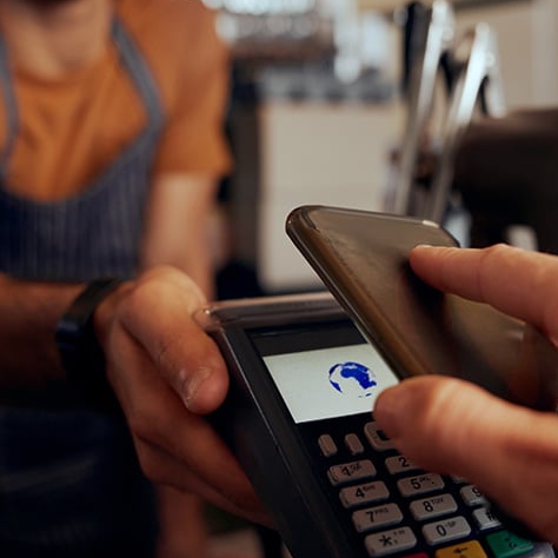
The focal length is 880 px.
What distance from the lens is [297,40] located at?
2666 millimetres

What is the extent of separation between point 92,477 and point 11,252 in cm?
30

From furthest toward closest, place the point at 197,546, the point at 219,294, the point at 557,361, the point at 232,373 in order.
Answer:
the point at 219,294, the point at 197,546, the point at 232,373, the point at 557,361

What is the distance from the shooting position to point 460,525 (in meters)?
0.32

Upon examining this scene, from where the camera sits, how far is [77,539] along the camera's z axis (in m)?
1.11

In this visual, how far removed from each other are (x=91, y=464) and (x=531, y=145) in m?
0.78

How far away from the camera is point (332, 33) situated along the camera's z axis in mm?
2761

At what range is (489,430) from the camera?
23 cm

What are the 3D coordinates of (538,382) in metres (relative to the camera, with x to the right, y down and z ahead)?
(0.09, 0.03, 0.29)

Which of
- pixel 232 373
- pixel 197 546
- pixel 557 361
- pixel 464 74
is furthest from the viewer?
pixel 197 546

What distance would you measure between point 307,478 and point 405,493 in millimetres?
39

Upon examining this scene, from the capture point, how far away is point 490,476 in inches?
9.3

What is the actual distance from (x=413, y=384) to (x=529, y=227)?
12.0 inches

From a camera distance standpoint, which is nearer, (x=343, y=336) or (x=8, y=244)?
(x=343, y=336)

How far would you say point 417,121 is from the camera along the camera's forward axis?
674 millimetres

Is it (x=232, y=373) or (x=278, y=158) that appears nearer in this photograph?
(x=232, y=373)

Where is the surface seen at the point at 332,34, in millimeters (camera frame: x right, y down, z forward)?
(170, -775, 2761)

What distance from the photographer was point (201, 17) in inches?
50.0

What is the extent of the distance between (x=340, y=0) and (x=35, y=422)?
2924mm

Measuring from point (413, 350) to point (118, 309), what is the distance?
0.67ft

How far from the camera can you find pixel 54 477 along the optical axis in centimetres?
111

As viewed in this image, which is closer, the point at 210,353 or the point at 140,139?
the point at 210,353

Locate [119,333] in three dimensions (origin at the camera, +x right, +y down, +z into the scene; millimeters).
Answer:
(-77, 26, 429)
